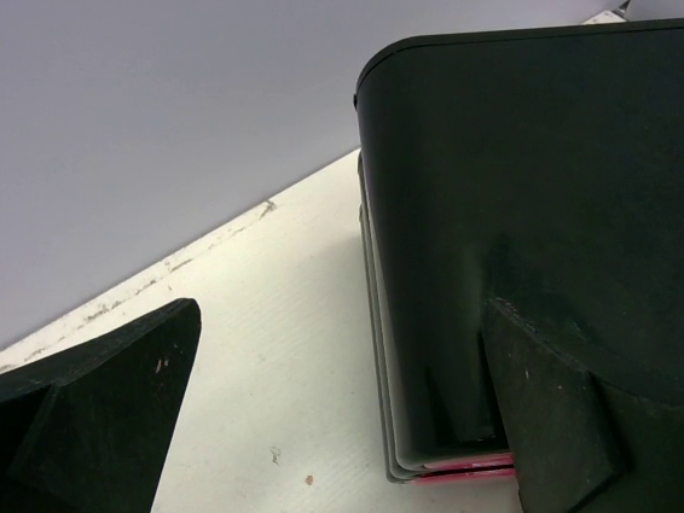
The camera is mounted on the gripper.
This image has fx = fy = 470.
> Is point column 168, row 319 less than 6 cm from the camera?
no
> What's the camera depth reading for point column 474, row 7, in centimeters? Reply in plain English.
The range from the camera to point column 474, row 7 is 38.7 cm.
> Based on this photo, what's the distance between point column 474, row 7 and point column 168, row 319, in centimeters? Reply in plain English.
The distance separating point column 474, row 7 and point column 168, row 319 is roughly 37.7 cm.
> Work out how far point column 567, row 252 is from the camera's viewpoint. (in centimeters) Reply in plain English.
Measured from the camera, point column 567, row 252 is 16.1 cm away.
